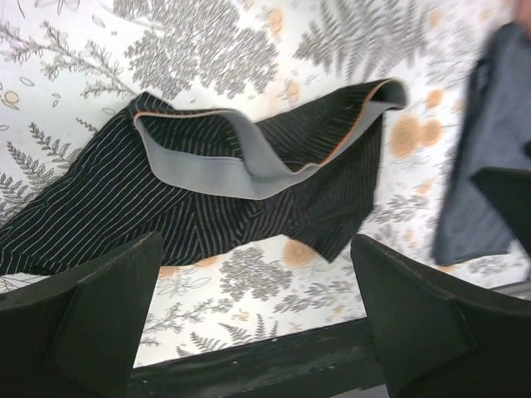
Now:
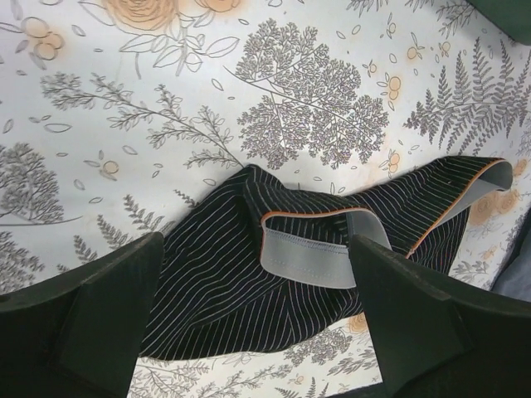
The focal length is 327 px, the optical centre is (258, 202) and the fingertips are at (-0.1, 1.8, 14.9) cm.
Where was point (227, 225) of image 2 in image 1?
[122, 143]
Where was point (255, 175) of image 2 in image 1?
[142, 97]
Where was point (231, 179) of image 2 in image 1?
[126, 107]
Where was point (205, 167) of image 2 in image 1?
[101, 97]
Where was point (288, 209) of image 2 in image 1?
[156, 111]
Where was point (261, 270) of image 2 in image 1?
[158, 181]
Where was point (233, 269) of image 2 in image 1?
[131, 181]
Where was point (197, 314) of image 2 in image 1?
[108, 229]
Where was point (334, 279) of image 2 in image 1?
[229, 187]
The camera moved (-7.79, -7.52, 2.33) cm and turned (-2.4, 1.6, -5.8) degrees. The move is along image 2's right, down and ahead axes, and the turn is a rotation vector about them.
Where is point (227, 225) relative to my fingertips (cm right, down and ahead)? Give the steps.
Same point in image 1: (122, 143)
Lens distortion: small
With the camera's turn undone = (122, 143) rotated by (2.4, -1.6, 5.8) degrees = (117, 114)
Shift in y = 114 - 225 = -111 px
Pixels from centre = 114 - 202 = -88 px
Depth = (focal length × move down - pixels from centre × move ahead) / shift = (327 × (-7.52) - (-88) × 2.33) / (-111) = (-2459.04 - (-205.04)) / (-111) = -2254 / (-111) = 20.3 cm
Right of the camera = (x - centre x) × depth / focal length = (227 - 258) × 20.3 / 327 = -1.9 cm
Down from the camera = (y - centre y) × depth / focal length = (225 - 202) × 20.3 / 327 = 1.4 cm
Offset = (right, down, depth) - fingertips = (-1.9, 1.4, 20.3) - (-0.1, 1.8, 14.9) = (-1.8, -0.4, 5.4) cm
If I closed now, would that point be between the fingertips? no
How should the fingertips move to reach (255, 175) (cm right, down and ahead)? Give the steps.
Same point in image 1: (142, 97)
Lens distortion: small
With the camera's turn undone = (142, 97) rotated by (2.4, -1.6, 5.8) degrees = (142, 69)
Shift in x = 142 - 255 = -113 px
Pixels from centre = 142 - 258 = -116 px
Depth = (focal length × move right - pixels from centre × move ahead) / shift = (327 × (-7.79) - (-116) × 2.33) / (-113) = (-2547.33 - (-270.28)) / (-113) = -2277.05 / (-113) = 20.2 cm
Right of the camera = (x - centre x) × depth / focal length = (255 - 258) × 20.2 / 327 = -0.2 cm
Down from the camera = (y - centre y) × depth / focal length = (175 - 202) × 20.2 / 327 = -1.7 cm
Offset = (right, down, depth) - fingertips = (-0.2, -1.7, 20.2) - (-0.1, 1.8, 14.9) = (-0.1, -3.5, 5.3) cm
If I closed now, would that point be between the fingertips? no
